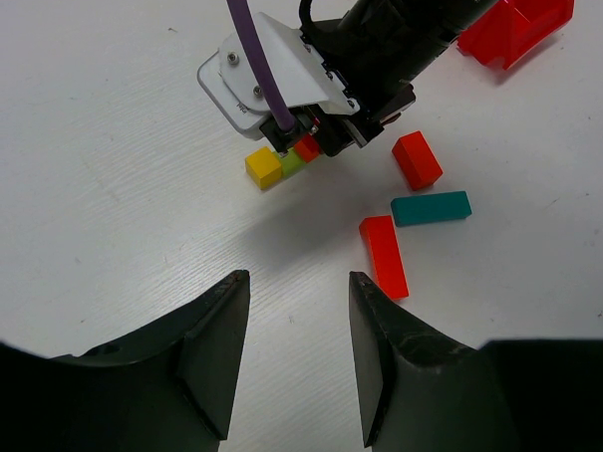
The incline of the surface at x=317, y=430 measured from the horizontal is 0°.
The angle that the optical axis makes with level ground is 71°.
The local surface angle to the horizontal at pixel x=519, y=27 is 51°.
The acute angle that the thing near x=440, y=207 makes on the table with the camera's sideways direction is 9°.
